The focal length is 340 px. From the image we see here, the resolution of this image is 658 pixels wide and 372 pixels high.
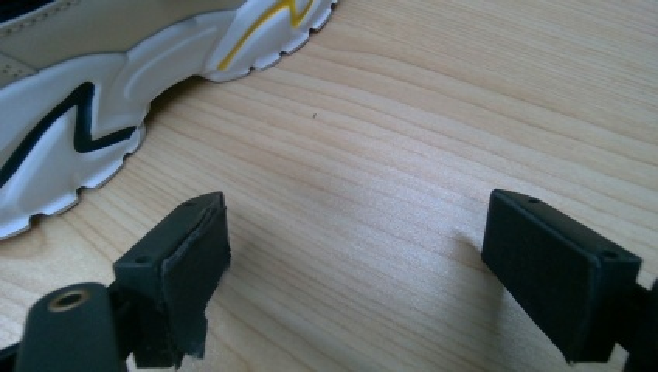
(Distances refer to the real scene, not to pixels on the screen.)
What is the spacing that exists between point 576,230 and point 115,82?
0.125 meters

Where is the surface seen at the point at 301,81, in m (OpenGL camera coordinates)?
(-0.011, 0.042, -0.137)

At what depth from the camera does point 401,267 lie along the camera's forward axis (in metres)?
0.101

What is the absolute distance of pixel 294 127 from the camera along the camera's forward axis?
12.6 centimetres

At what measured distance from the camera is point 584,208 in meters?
0.110

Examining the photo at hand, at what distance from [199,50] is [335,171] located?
2.52 inches

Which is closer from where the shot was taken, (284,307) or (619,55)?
(284,307)

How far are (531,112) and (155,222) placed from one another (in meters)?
0.141

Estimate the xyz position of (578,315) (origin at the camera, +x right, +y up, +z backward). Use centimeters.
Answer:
(4.5, -2.4, -6.1)

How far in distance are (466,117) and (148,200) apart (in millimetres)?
118

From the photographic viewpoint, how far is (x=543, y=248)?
0.068 metres

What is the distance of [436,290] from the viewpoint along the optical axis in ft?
0.320

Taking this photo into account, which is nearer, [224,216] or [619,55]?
[224,216]

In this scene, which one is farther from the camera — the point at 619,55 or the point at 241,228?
the point at 619,55

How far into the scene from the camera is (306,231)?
0.349ft

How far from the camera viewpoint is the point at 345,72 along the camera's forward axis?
0.140 meters

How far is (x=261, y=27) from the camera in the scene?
0.126 m

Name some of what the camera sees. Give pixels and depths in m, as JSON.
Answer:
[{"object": "white sole", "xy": [92, 140], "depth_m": 0.105}]
